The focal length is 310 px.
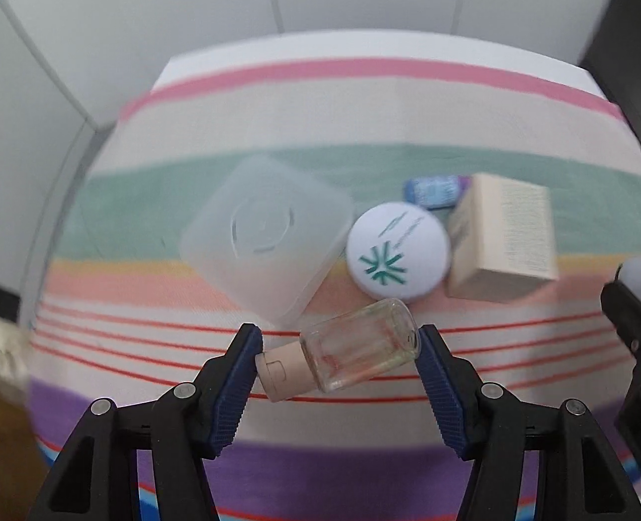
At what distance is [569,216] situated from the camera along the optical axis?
161 mm

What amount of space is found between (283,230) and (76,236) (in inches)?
7.53

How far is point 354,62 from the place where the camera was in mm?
229

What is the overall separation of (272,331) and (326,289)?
0.037 meters

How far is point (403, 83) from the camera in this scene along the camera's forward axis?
214 mm

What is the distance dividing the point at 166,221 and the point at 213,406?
0.520ft

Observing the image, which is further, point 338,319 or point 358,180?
point 358,180

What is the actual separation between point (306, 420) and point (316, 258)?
89mm

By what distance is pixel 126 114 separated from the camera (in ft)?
0.818

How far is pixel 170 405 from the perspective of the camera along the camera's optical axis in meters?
0.068

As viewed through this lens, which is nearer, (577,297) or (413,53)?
(577,297)

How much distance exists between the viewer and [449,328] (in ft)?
0.492

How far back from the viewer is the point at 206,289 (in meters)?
0.172

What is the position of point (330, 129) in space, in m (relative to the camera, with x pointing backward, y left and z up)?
(-0.202, -0.006, 0.092)

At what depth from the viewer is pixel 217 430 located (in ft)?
0.220

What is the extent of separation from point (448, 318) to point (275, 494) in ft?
0.447

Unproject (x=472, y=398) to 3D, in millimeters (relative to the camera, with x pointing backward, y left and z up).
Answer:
(-71, -42, -39)

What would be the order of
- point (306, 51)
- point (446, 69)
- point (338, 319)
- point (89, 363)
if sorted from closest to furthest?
point (338, 319), point (89, 363), point (446, 69), point (306, 51)

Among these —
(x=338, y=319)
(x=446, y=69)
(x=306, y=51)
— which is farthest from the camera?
(x=306, y=51)

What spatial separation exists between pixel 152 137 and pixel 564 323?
34.4cm

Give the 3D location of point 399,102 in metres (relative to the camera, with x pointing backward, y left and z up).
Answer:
(-0.206, -0.059, 0.121)

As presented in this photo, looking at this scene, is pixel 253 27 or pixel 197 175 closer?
pixel 197 175

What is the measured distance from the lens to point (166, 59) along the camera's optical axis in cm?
70.7
